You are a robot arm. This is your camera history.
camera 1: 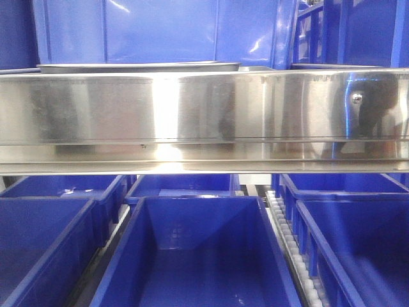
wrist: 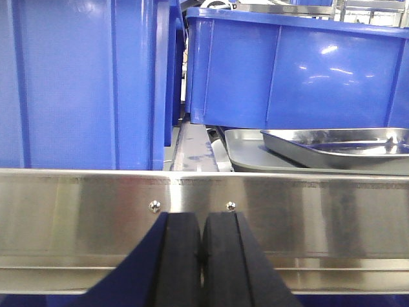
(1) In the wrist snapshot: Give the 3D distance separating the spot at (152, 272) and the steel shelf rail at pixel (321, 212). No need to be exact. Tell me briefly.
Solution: Approximately 20 centimeters.
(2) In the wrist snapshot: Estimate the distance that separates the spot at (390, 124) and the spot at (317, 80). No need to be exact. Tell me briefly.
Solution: Looks like 15 centimeters.
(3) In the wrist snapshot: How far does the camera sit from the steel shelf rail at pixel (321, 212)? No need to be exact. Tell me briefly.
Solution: 25 centimeters, roughly.
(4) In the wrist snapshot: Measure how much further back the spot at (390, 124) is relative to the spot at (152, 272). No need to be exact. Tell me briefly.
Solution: About 46 centimeters.
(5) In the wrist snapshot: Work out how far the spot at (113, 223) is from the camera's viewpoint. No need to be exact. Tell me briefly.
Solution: Maybe 24 centimeters.
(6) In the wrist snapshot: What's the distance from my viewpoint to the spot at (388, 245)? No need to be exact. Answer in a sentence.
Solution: That's 26 centimeters.
